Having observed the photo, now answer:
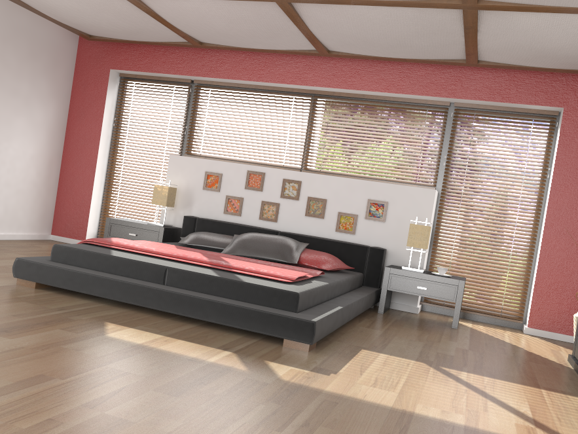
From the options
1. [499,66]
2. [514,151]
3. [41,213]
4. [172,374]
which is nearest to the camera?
[172,374]

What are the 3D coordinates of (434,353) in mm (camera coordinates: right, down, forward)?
(972, 911, 3846)

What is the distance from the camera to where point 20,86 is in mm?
6244

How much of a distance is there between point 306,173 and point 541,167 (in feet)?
7.48

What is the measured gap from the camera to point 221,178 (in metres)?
6.23

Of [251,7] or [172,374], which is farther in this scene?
[251,7]

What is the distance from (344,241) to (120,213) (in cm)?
286

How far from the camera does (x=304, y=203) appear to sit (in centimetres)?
593

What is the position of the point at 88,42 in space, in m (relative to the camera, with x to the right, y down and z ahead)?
(-2.38, -2.06, 6.94)

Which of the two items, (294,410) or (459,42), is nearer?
(294,410)

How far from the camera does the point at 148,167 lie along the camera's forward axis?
22.6ft

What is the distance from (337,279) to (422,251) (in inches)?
48.1

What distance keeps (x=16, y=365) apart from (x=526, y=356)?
3.45 metres

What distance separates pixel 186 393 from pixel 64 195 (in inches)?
206

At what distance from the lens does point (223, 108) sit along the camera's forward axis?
662 centimetres

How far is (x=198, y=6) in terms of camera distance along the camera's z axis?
191 inches

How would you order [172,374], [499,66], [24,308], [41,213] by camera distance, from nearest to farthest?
[172,374] → [24,308] → [499,66] → [41,213]

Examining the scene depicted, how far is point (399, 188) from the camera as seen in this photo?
564 centimetres

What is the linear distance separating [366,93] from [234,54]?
4.96 ft

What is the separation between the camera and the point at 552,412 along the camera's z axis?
9.44ft

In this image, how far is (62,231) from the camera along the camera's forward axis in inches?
274

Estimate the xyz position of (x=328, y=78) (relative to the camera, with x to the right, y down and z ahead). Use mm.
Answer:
(412, -1423, 6004)

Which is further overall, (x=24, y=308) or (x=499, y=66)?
(x=499, y=66)
